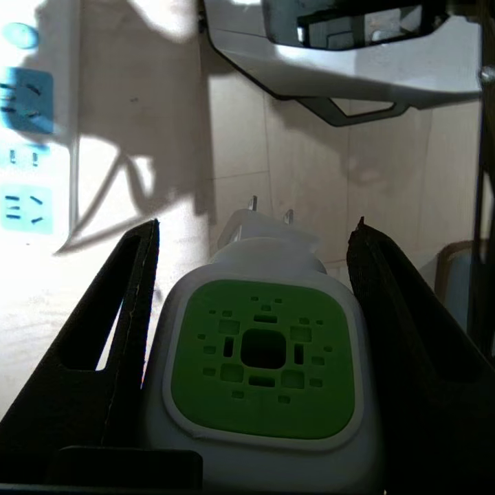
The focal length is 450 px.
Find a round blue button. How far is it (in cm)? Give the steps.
Position in the image: (20, 33)
Opposite edges: (3, 29), (37, 41)
Size in the image = √((37 − 3)² + (41 − 29)²) = 36 px
Physical size ≈ 2.0 cm
Distance = focal length × physical size ÷ size in the image = 450 × 2.0 ÷ 36 = 25.0 cm
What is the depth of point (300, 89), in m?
0.832
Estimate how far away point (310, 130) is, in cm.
101.3
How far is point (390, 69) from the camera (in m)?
0.772
